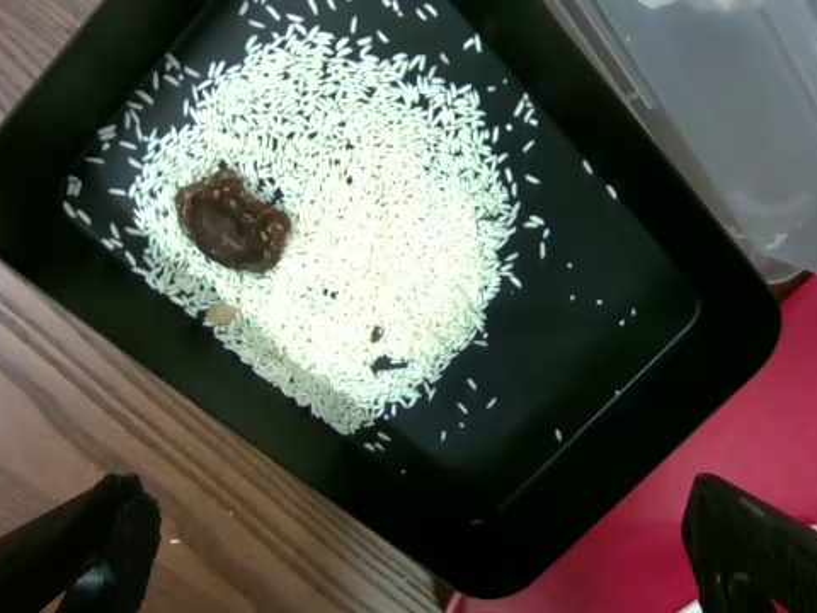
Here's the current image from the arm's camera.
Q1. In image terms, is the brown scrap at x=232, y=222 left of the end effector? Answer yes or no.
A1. Yes.

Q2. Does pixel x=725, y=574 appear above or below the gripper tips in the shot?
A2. Below.

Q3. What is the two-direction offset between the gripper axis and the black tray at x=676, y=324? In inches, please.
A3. Right 4.9 inches; down 2.1 inches.

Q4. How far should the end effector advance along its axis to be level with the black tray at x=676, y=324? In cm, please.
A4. 16.6 centimeters.

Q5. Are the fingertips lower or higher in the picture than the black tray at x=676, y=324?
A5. Lower.

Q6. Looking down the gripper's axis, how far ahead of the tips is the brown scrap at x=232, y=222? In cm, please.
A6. 11.9 centimeters.

